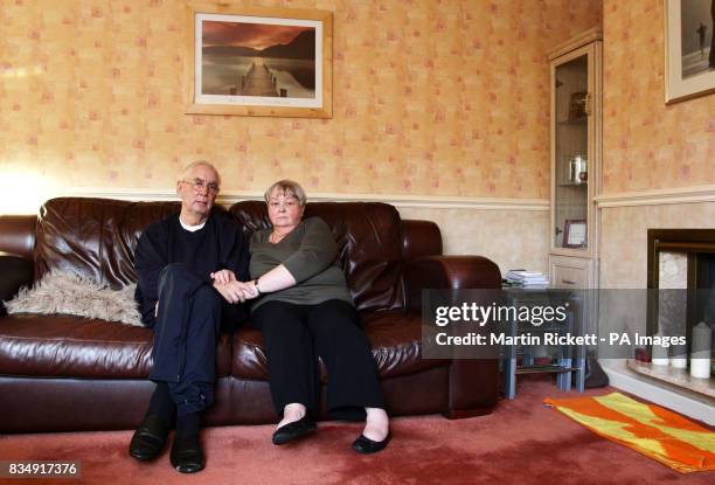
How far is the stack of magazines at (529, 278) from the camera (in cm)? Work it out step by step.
Endpoints: (504, 275), (549, 282)
True size ~ 22.4 cm
Size in the image = sqrt((549 - 504)**2 + (282 - 275)**2) = 46 px
Focal length ~ 600 px
Depth = focal length * true size / size in the image = 600 * 22.4 / 46 = 292.2 cm
